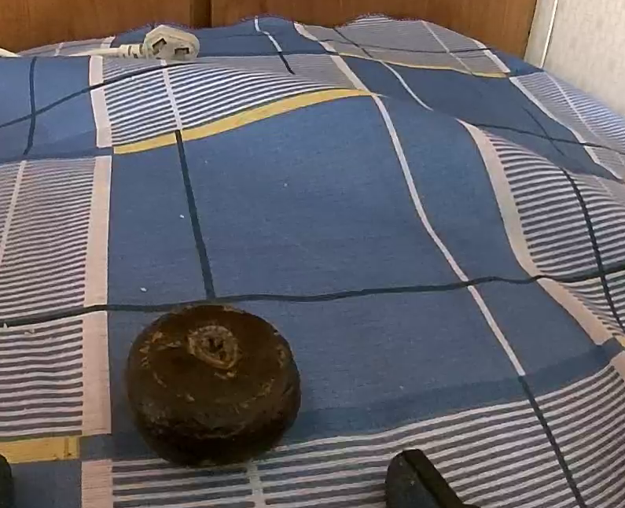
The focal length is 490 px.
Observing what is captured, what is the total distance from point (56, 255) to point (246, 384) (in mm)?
96

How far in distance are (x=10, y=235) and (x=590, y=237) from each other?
242 mm

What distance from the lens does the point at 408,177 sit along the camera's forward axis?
208 millimetres

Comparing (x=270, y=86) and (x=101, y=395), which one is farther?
(x=270, y=86)

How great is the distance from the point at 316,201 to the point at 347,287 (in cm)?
4.9

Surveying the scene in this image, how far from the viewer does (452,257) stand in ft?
0.613

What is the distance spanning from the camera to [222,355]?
106mm

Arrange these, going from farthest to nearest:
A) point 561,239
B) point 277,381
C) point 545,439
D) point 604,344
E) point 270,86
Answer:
point 270,86, point 561,239, point 604,344, point 545,439, point 277,381

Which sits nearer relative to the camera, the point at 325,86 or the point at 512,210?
the point at 512,210

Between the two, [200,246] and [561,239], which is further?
[561,239]

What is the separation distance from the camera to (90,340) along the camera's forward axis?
0.421 ft

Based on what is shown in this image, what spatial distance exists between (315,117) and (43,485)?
18.1 cm

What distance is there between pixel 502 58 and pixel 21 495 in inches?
18.88

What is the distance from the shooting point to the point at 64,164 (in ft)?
0.659

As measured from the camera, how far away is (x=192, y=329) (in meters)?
0.111

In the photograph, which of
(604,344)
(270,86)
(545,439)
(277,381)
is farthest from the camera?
(270,86)

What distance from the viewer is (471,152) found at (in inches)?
8.12

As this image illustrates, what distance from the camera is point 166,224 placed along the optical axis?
0.576ft

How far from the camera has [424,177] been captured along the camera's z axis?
207mm

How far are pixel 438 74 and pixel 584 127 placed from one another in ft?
0.429

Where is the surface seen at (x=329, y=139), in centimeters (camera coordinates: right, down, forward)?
(0.9, -5.1, 21.1)

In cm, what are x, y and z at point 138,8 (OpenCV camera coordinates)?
(-14.0, -22.5, 37.3)

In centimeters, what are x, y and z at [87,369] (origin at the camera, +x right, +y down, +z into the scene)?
(-6.2, 3.2, 12.0)
